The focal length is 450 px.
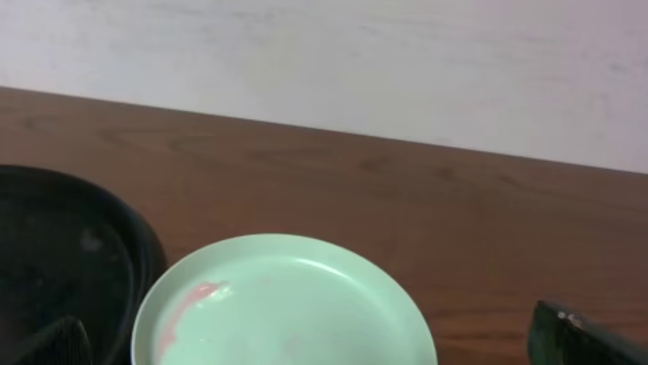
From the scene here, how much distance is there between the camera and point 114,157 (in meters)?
0.50

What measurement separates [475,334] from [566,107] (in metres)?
0.38

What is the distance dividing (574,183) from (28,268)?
0.60 meters

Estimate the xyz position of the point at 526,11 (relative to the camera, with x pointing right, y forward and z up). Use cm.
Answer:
(23.4, 53.0, 19.8)

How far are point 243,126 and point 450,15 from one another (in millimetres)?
297

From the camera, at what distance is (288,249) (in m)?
0.35

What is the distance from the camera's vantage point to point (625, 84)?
1.839ft

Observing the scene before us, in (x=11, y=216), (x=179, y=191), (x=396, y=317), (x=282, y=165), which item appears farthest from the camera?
(x=282, y=165)

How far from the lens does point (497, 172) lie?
1.892ft

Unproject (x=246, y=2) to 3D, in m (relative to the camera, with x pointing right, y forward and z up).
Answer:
(-0.097, 0.549, 0.225)

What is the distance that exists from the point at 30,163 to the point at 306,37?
354mm

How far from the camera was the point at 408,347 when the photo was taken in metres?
0.29

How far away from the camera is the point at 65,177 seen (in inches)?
16.19

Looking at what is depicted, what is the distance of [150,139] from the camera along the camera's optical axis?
544mm

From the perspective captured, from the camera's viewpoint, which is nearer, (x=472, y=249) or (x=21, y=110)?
(x=472, y=249)

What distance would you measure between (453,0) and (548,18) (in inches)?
4.37

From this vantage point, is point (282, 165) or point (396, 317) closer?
point (396, 317)

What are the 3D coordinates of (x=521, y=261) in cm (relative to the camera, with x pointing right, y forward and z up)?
(17.9, 41.8, -7.2)

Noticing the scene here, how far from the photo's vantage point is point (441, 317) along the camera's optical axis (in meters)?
0.34

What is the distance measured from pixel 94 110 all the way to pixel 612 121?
2.248 ft

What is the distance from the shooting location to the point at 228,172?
0.50 m

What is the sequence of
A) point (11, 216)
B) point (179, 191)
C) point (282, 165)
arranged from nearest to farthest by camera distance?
point (11, 216) → point (179, 191) → point (282, 165)

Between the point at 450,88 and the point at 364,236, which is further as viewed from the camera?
the point at 450,88
